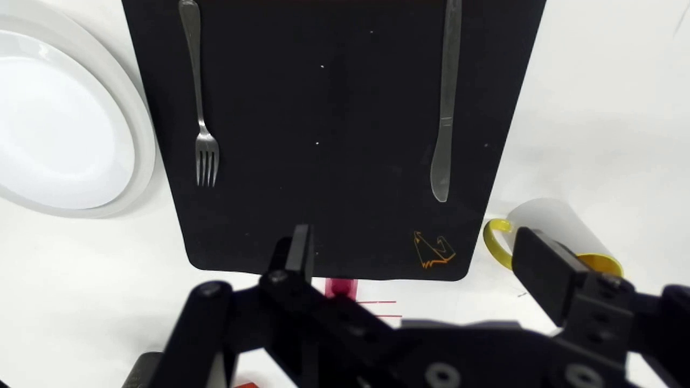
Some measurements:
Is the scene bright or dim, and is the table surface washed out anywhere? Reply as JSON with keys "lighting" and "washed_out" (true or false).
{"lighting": "bright", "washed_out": true}
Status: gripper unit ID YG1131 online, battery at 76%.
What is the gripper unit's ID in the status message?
YG1131
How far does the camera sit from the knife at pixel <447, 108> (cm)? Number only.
39.4
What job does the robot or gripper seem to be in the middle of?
It seems to be setting a place at a table.
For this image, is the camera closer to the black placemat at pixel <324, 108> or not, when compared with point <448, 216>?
yes
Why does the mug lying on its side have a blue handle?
Its handle is yellow, not blue.
